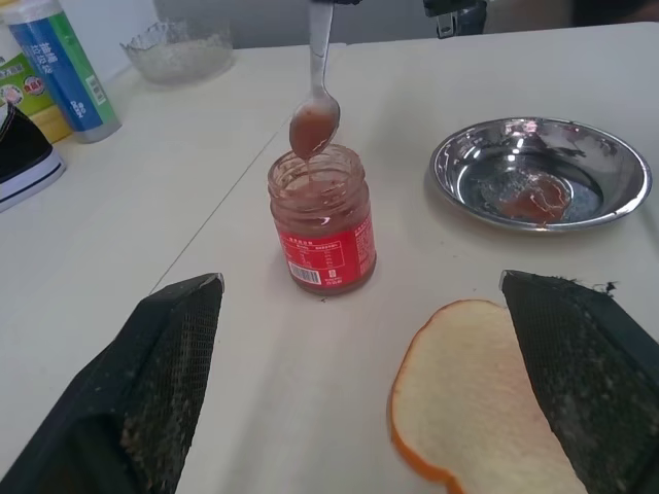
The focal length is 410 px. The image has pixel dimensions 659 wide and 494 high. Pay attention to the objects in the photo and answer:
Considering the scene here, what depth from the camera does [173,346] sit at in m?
0.069

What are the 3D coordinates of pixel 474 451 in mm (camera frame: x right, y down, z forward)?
(60, 85, 169)

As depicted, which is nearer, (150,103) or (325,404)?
(325,404)

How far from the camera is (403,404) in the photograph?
18.4cm

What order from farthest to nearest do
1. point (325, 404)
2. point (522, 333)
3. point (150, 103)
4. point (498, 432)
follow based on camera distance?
1. point (150, 103)
2. point (325, 404)
3. point (498, 432)
4. point (522, 333)

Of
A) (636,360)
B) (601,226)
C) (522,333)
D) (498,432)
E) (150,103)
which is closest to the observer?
(636,360)

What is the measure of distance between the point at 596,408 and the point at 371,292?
186 millimetres

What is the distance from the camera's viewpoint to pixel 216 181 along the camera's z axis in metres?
0.376

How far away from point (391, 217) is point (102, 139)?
395mm

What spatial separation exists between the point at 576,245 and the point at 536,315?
20.1 centimetres

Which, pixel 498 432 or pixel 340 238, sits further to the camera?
pixel 340 238

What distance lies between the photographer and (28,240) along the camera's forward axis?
0.361 m

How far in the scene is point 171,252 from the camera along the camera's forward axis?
312 mm

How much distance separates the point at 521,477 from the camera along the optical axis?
0.161 metres

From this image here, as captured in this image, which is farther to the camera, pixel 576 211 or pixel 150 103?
pixel 150 103

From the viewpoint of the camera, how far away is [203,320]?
0.277ft

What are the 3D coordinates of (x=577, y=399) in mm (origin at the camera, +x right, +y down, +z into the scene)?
(43, 26, 70)

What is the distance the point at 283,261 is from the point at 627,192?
22.8cm

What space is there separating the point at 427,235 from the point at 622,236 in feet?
0.391

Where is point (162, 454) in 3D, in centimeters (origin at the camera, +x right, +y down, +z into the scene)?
(-2.6, 3.2, 6.3)

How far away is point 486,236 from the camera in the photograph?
270 mm

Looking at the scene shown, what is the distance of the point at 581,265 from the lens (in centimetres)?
24.1

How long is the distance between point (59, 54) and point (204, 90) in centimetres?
17.7
